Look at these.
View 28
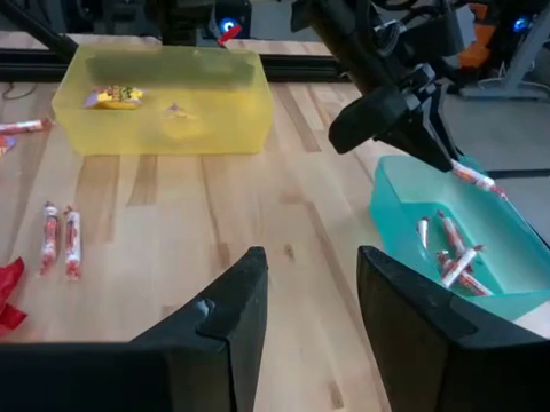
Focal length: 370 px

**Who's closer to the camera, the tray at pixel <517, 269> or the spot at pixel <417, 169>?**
The tray at pixel <517, 269>.

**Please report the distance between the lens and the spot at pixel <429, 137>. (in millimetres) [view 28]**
341 millimetres.

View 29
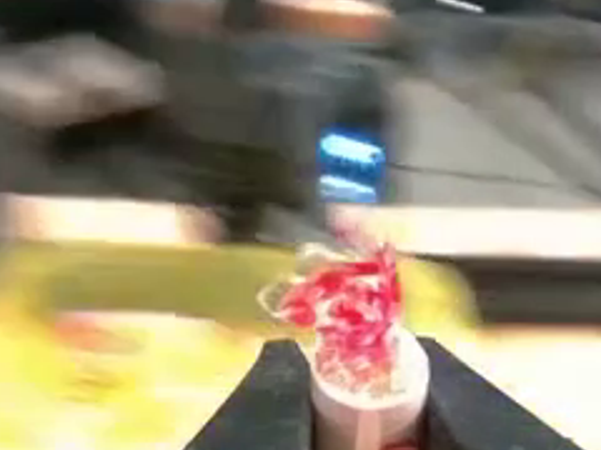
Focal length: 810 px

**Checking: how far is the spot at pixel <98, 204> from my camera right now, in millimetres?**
687 millimetres.

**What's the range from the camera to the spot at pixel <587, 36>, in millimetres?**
4634 millimetres.

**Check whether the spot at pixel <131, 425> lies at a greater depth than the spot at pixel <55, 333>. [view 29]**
Nope.

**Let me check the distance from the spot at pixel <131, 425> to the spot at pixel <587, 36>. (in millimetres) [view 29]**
4707 millimetres.

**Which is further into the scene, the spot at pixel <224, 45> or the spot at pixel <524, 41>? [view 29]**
The spot at pixel <524, 41>.

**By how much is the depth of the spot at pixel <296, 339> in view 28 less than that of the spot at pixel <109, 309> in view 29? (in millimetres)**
178 millimetres.

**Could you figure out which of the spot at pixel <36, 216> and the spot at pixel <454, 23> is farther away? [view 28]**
The spot at pixel <36, 216>.

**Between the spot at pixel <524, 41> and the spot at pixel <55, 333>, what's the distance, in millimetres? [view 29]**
4563 millimetres.

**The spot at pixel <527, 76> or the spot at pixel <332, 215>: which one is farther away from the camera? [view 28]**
The spot at pixel <527, 76>.

